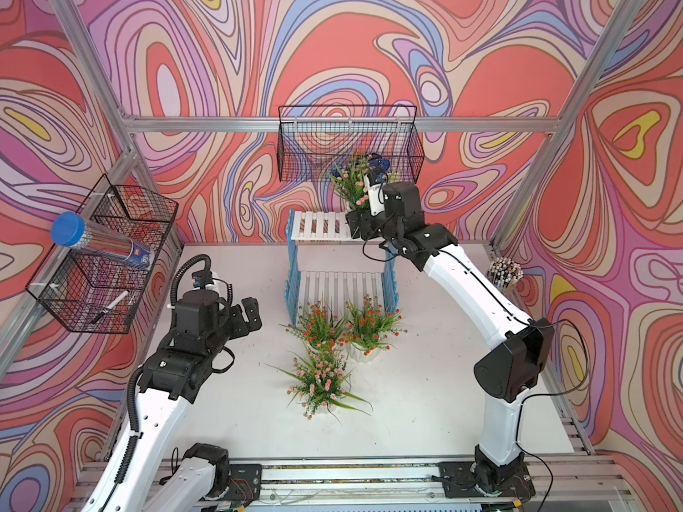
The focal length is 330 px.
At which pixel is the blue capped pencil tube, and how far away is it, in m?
(94, 239), 0.663 m
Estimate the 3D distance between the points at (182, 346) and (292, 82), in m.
0.709
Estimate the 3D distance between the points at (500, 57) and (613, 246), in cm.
52.0
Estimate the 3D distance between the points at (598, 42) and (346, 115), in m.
0.604
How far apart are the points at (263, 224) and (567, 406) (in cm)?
107.1
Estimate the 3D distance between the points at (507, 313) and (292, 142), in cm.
75.0
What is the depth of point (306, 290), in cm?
107.0
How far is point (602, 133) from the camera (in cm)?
80.1
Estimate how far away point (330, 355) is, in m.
0.774
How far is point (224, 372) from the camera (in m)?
0.579
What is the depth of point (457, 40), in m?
0.793
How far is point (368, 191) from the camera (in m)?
0.726
